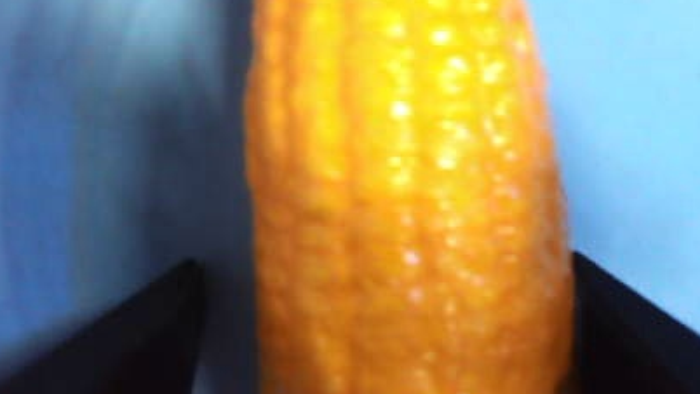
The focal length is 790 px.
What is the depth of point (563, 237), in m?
0.106
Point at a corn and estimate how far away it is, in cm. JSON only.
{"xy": [417, 279], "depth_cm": 9.3}
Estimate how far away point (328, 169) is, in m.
0.095
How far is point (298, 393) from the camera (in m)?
0.099
